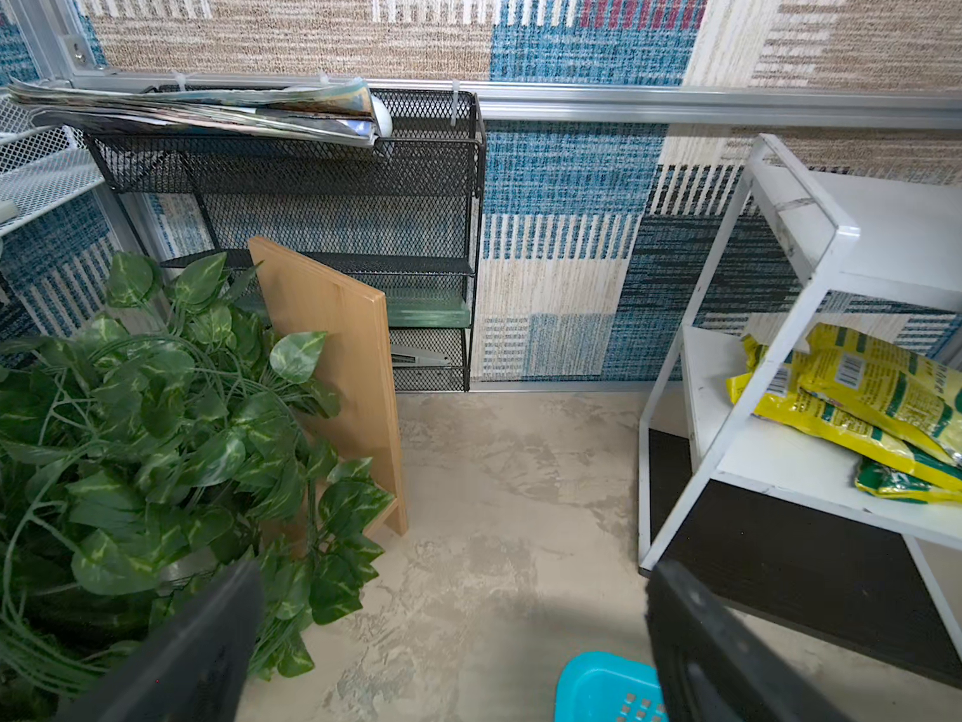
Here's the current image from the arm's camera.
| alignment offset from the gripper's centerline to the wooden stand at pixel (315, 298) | Left: 11.6 cm / down: 3.9 cm |
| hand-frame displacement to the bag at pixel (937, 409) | Right: 36.4 cm / down: 10.0 cm / forward: 20.3 cm |
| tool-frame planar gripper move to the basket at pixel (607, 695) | Right: 10.9 cm / down: 26.6 cm |
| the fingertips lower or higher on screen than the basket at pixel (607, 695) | Higher |
